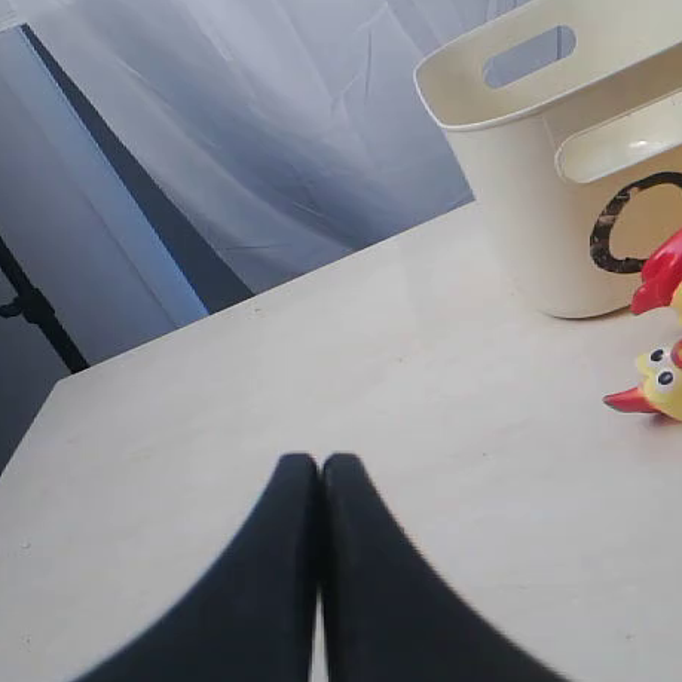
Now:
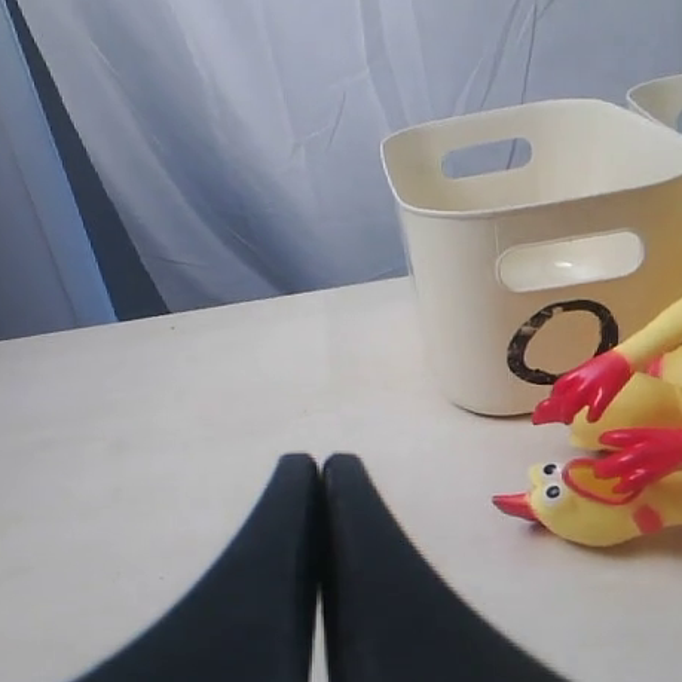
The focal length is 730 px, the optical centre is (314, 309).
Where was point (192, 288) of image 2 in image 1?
[271, 268]
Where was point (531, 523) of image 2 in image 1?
[651, 415]
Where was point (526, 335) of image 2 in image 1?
[606, 225]
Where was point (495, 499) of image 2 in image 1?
[608, 400]
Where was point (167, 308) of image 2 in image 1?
[251, 292]
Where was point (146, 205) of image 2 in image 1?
[207, 200]
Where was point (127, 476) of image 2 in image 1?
[243, 457]
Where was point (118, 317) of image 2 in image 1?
[208, 312]
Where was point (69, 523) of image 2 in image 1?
[200, 512]
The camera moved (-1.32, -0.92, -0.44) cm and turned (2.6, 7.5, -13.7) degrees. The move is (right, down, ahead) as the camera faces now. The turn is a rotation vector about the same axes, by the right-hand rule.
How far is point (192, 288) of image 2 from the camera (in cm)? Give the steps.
Same point in image 1: (271, 268)
Lens distortion: small
Corrected for the turn = (271, 268) rotated by (-2.6, -7.5, 13.7) degrees = (182, 280)
Disparity in x = 182 - 192 = -10 px
Pixels from centre = 182 - 314 = -132 px
Depth = (focal length × move right - pixels from centre × move ahead) / disparity = (730 × (-1.32) - (-132) × (-0.44)) / (-10) = (-963.6 - 58.08) / (-10) = -1021.68 / (-10) = 102.2 cm
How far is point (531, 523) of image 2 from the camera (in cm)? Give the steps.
Same point in image 1: (651, 415)
Lens distortion: small
Corrected for the turn = (651, 415) rotated by (-2.6, -7.5, 13.7) degrees = (508, 506)
Disparity in x = 508 - 531 = -23 px
Pixels from centre = 508 - 314 = 194 px
Depth = (focal length × move right - pixels from centre × move ahead) / disparity = (730 × (-1.32) - 194 × (-0.44)) / (-23) = (-963.6 - (-85.36)) / (-23) = -878.24 / (-23) = 38.2 cm
